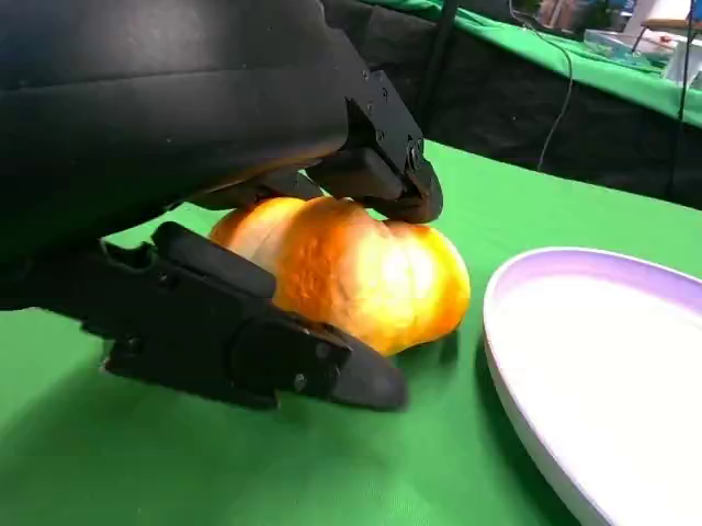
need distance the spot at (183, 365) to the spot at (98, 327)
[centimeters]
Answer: Looks like 1.7 centimetres.
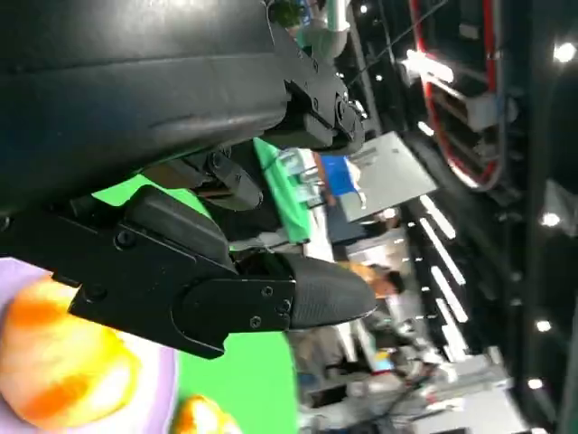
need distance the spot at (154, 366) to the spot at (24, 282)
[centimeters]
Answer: Looks like 13.3 centimetres.
